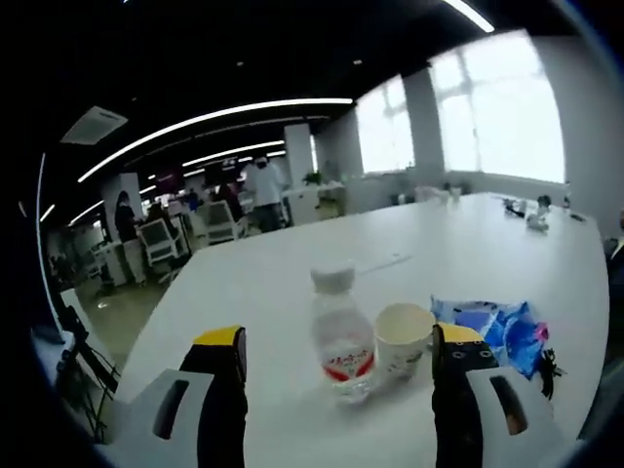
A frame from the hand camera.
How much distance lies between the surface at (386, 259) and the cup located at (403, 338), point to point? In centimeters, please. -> The real-world distance between the surface at (386, 259) and the cup located at (403, 338) is approximately 36.5 centimeters.
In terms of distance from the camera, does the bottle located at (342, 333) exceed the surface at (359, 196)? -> No.
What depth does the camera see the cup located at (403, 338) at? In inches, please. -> The distance between the lens and the cup located at (403, 338) is 7.6 inches.
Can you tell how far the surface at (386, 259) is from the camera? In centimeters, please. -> The z-distance from the camera to the surface at (386, 259) is 54.8 centimeters.
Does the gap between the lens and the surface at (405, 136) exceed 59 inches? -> Yes.
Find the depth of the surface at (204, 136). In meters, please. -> From where the picture was taken, the surface at (204, 136) is about 4.061 meters away.
